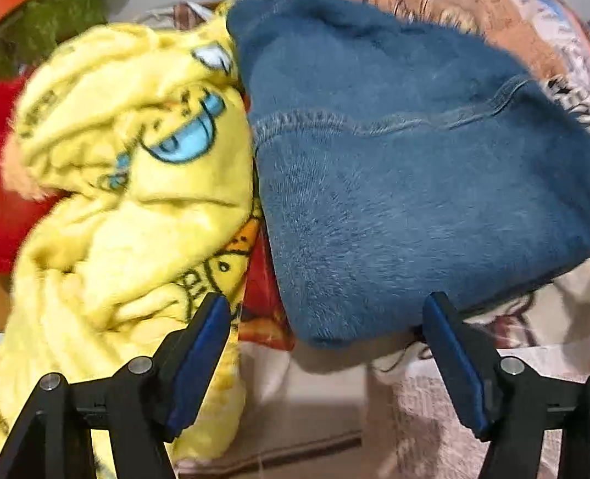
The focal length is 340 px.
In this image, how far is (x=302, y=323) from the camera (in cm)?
14.5

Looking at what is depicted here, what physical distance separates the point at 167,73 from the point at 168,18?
0.53m

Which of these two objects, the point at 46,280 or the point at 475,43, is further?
the point at 475,43

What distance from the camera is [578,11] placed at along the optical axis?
82.9 cm

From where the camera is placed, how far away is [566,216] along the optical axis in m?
0.15

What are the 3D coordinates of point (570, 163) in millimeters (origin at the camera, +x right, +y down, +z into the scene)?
(170, -44, 154)

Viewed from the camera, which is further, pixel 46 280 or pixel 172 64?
pixel 172 64

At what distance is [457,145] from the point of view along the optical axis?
178mm

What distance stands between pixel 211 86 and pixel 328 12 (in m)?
0.11

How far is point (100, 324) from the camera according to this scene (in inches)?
7.08

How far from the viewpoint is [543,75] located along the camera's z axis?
11.80 inches

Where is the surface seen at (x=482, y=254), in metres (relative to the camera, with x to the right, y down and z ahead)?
(0.088, 0.008, 0.143)

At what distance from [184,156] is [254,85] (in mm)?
67

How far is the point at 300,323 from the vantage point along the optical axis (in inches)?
5.74

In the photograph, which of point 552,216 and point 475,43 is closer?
point 552,216

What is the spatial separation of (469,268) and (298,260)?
0.262 ft

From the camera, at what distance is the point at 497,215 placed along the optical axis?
0.15 m
